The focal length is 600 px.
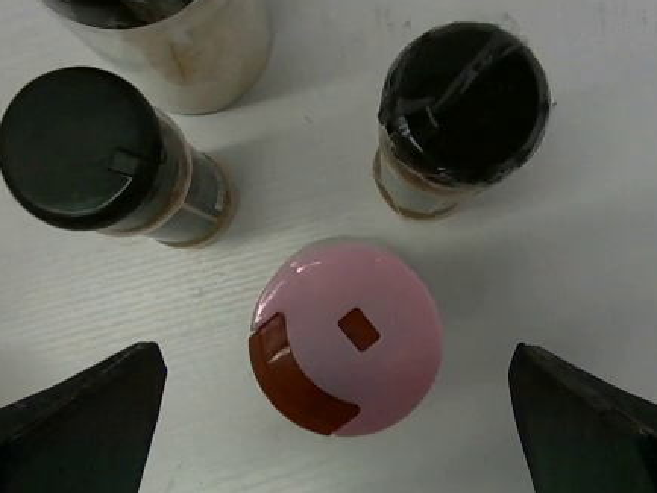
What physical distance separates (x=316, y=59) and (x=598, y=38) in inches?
4.63

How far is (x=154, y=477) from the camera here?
0.24 m

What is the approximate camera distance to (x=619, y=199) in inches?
9.66

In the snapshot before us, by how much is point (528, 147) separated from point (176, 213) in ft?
0.34

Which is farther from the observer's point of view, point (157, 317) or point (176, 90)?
point (157, 317)

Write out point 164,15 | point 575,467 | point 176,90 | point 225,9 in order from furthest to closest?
1. point 176,90
2. point 225,9
3. point 164,15
4. point 575,467

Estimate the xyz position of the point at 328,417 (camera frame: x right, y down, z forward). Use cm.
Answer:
(0.0, 4.0, 13.9)

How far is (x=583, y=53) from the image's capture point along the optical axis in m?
0.25

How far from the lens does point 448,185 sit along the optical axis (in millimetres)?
148

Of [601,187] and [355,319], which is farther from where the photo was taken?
[601,187]

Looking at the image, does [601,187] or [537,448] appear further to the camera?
[601,187]

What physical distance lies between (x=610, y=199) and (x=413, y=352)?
0.493ft

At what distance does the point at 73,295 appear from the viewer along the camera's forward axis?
0.25 metres

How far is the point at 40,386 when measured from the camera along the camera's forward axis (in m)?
0.25

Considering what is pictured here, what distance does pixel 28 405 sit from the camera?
100 millimetres

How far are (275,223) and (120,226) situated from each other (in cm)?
9.7

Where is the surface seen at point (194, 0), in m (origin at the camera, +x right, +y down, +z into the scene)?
(-0.037, -0.068, 0.168)

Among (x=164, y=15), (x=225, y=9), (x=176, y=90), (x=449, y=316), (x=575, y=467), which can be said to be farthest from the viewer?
(x=449, y=316)

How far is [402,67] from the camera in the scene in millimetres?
146

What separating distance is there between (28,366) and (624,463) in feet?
0.77

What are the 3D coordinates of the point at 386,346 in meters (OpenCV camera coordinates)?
(0.014, 0.023, 0.139)

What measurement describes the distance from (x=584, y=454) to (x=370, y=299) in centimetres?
5.7

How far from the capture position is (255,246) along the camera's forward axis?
24.8cm
